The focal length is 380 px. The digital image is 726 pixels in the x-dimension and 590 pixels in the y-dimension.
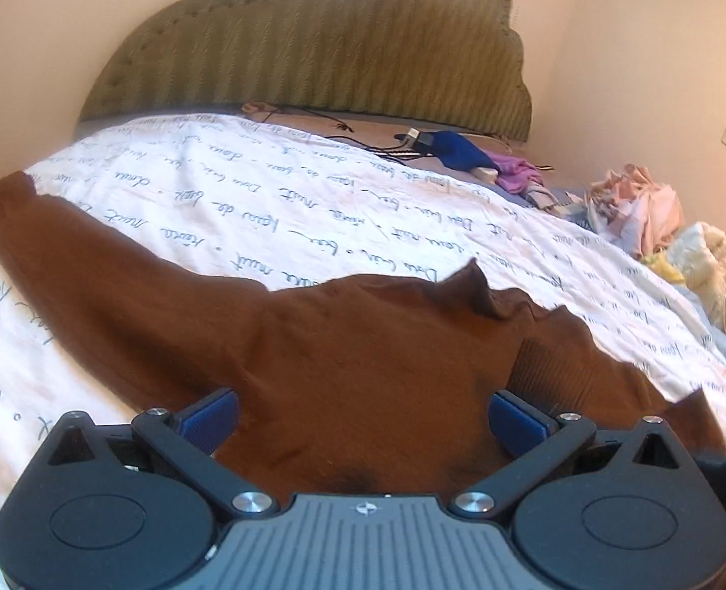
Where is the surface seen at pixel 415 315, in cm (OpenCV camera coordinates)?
(4.4, 1.7, 31.8)

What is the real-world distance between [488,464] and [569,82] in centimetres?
235.5

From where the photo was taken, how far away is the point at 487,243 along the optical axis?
1.563ft

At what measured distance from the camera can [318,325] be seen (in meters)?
0.270

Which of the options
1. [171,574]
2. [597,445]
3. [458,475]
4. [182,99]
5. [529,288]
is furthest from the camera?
[182,99]

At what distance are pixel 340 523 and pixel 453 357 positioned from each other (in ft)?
0.819

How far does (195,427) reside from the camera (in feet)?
0.336

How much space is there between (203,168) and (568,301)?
0.475 m

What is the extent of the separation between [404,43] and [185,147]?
1.000 m

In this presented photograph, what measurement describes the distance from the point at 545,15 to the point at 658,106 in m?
0.790

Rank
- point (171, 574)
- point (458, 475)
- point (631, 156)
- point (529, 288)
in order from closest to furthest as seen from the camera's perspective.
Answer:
1. point (171, 574)
2. point (458, 475)
3. point (529, 288)
4. point (631, 156)

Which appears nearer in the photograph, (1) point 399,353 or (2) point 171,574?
(2) point 171,574

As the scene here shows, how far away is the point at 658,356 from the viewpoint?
0.396 m

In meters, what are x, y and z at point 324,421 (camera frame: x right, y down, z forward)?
(-0.022, 0.073, 0.211)

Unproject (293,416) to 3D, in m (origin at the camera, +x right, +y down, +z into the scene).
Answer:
(-0.040, 0.069, 0.206)

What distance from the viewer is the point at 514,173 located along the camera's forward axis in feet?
3.231

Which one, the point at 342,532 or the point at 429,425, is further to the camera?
the point at 429,425

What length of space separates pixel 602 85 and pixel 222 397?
2.397 metres

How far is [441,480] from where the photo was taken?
20.1 centimetres

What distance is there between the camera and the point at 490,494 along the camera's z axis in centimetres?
6.3

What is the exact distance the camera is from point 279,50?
842 millimetres

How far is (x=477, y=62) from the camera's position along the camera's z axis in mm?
1347

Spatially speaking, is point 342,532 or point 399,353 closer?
point 342,532
